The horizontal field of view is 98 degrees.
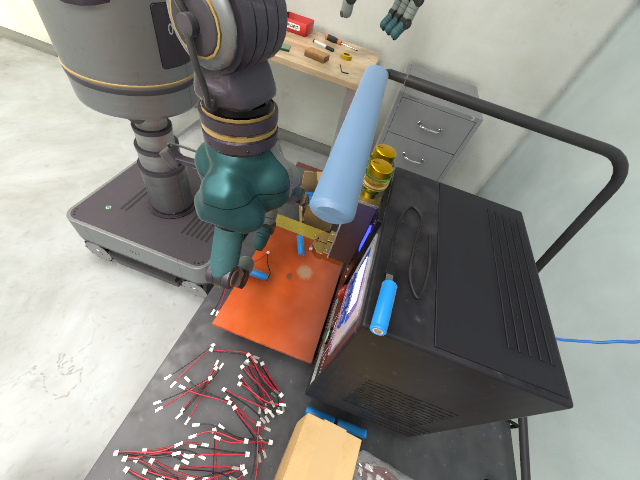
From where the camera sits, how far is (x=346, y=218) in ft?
0.49

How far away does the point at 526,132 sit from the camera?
1717 mm

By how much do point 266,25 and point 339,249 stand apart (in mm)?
301

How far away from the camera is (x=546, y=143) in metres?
1.50

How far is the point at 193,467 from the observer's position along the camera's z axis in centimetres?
39.0

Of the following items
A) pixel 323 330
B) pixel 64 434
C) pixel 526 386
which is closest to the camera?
pixel 526 386

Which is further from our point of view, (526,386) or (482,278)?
(482,278)

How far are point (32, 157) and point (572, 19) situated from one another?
294.9 centimetres

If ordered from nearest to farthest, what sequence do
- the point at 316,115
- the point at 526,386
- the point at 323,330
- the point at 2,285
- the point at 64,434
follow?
1. the point at 526,386
2. the point at 323,330
3. the point at 64,434
4. the point at 2,285
5. the point at 316,115

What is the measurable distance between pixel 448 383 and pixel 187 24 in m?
0.38

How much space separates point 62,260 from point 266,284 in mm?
1320

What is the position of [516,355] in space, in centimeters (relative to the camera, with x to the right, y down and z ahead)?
(17.4, 10.2, 24.8)

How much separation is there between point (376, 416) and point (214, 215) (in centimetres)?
38.2

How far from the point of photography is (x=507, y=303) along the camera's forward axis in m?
0.28

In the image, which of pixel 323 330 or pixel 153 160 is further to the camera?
pixel 153 160

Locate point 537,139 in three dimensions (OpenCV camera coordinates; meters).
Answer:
(1.238, -0.572, 1.590)

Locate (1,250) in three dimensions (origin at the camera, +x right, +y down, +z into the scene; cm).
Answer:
(-144.2, 4.8, 126.5)

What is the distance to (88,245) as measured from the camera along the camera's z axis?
1264 mm

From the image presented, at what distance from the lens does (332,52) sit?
4.864 feet

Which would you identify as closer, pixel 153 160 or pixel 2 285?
pixel 153 160

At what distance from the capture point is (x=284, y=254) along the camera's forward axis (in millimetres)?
597

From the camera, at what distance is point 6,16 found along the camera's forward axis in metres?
2.22

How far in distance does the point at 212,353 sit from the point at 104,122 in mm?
2215
